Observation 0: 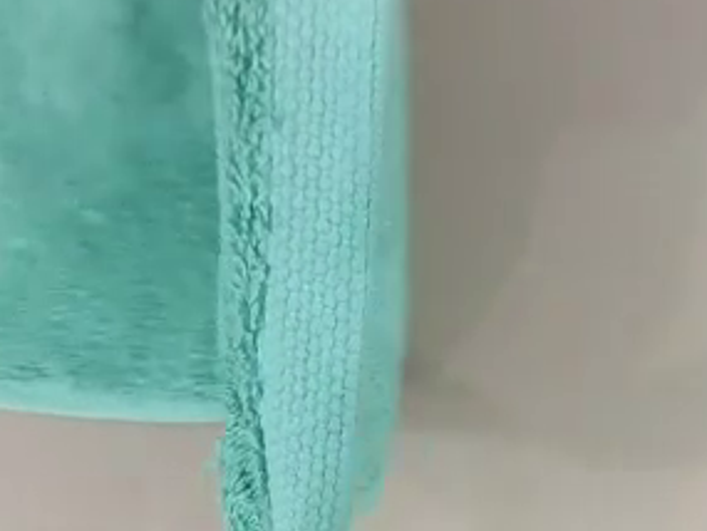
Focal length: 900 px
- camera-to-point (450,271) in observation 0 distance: 22.1 cm
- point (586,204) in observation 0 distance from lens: 21.4 cm
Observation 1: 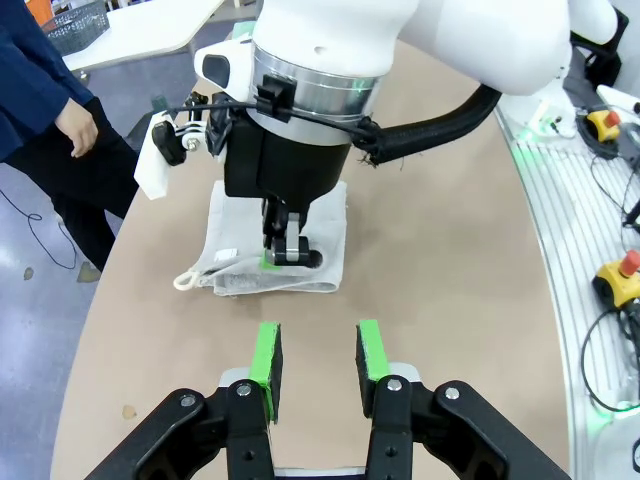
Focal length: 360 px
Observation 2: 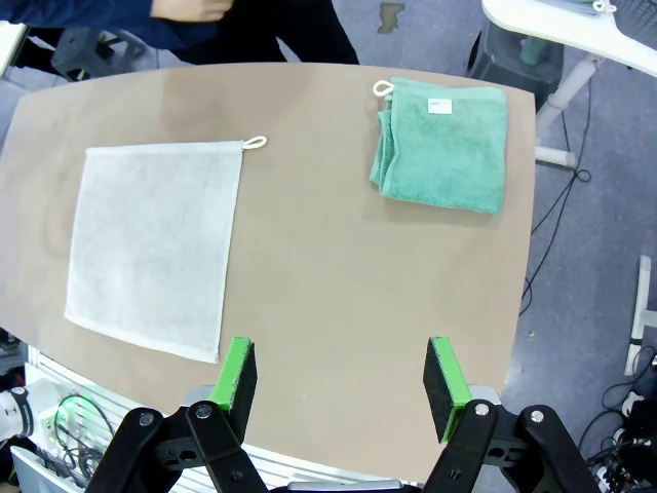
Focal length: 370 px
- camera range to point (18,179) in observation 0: 22.4 cm
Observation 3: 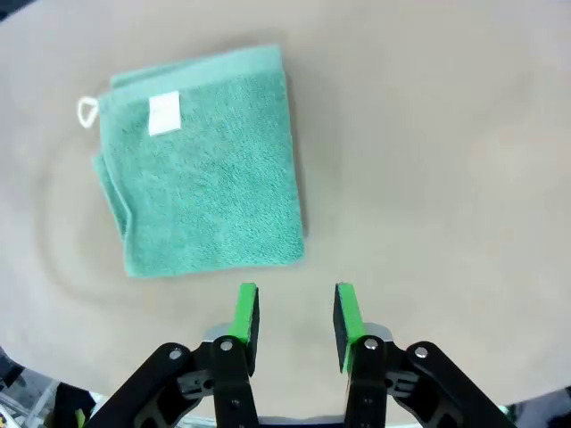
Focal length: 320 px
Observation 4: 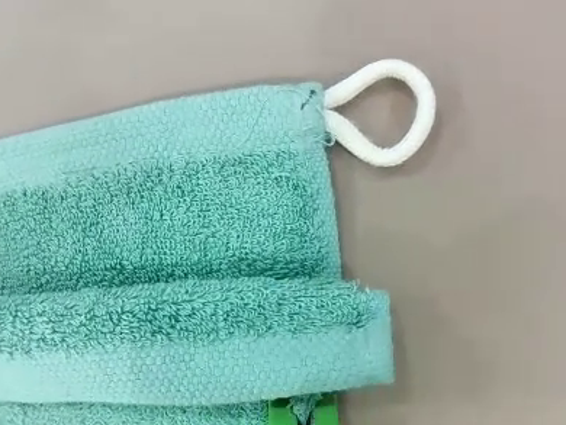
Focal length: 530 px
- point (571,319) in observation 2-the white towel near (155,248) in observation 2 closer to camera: the white towel near (155,248) in observation 2
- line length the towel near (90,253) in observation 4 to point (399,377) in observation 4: 10.0 cm
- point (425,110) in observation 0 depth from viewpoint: 21.3 cm
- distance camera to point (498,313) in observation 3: 31.1 cm
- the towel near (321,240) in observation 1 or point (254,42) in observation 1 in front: point (254,42) in observation 1
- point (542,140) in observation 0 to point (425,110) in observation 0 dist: 2.8 cm
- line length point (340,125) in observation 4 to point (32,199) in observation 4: 9.8 cm
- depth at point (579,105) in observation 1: 85.6 cm
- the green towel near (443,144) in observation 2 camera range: 45.9 cm
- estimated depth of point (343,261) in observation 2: 50.5 cm
